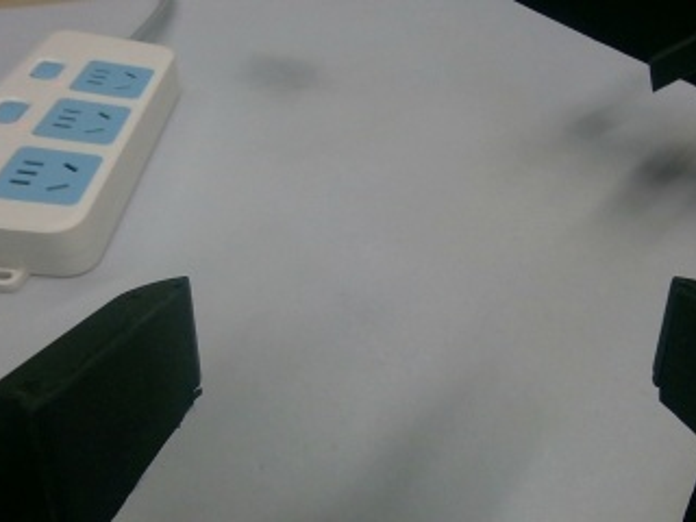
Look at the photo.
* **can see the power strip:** Yes.
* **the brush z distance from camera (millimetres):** Not visible.
